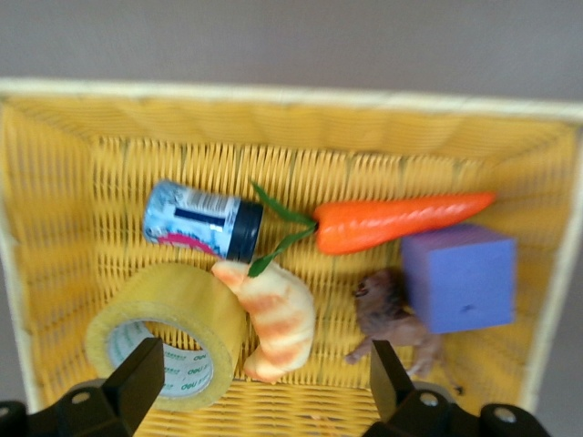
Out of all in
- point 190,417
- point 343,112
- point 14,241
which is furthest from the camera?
point 190,417

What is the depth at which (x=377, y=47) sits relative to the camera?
26.2 centimetres

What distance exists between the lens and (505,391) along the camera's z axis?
0.892 ft

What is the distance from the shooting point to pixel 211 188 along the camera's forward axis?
282 millimetres

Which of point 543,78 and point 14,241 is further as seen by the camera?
point 543,78

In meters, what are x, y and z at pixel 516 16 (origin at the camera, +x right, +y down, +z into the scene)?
(0.164, -0.149, 0.256)

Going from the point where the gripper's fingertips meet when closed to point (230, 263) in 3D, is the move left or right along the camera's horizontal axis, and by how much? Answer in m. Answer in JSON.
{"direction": "left", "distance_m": 0.039}

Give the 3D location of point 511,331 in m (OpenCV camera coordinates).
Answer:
(0.166, 0.085, 0.266)

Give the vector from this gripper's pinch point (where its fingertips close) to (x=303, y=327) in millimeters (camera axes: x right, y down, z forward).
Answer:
(19, 25, 114)

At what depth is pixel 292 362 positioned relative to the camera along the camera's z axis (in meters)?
0.285

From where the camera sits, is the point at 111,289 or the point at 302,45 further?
the point at 111,289

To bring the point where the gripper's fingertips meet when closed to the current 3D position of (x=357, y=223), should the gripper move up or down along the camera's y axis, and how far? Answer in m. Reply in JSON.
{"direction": "up", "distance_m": 0.057}

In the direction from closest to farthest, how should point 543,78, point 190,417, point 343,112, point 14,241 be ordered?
point 343,112 < point 14,241 < point 543,78 < point 190,417

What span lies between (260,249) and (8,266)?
0.582ft

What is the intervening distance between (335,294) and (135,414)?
20.6 centimetres

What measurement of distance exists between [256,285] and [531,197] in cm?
21.2

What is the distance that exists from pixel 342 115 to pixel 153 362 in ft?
0.550

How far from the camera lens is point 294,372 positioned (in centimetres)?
32.6

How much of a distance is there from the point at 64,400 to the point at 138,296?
14.7 centimetres

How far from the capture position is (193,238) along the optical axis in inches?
9.79

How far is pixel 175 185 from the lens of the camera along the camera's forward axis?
252mm

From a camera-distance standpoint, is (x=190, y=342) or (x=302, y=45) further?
(x=190, y=342)

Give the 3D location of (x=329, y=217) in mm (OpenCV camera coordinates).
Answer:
(26, -2, 257)

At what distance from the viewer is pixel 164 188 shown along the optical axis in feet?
0.805

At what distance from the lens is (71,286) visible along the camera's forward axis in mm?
289

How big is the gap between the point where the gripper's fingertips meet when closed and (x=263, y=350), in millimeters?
136
